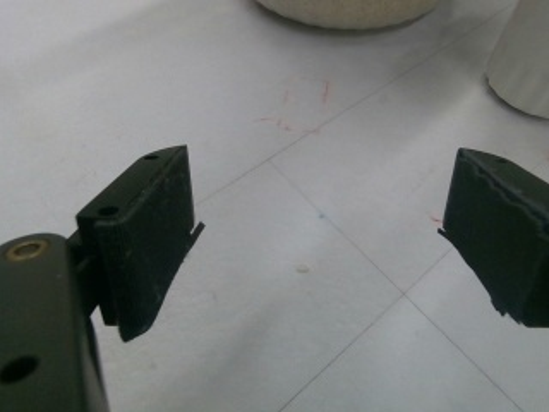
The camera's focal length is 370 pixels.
Along the camera's viewing axis, the surface at (x=424, y=375) is five inches out.
The distance from the camera to the tabletop at pixel (x=292, y=258) is six inches.
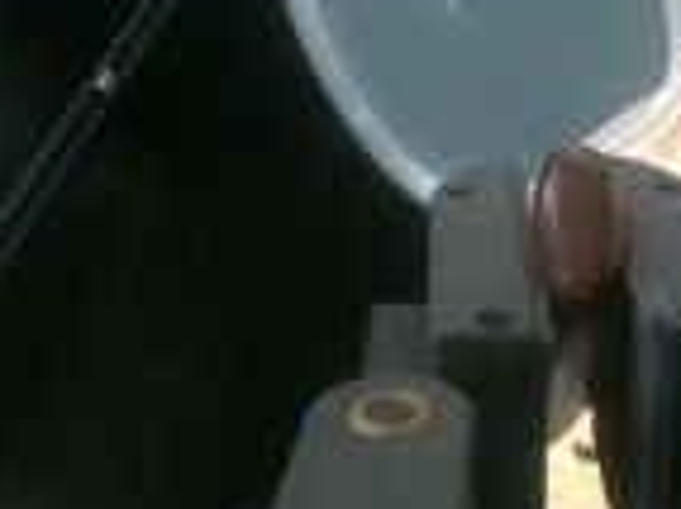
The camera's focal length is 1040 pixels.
Along the camera's viewing axis, the surface at (x=202, y=187) is fifty-five inches out.
The distance from the camera to the surface at (x=616, y=97) is ten inches.
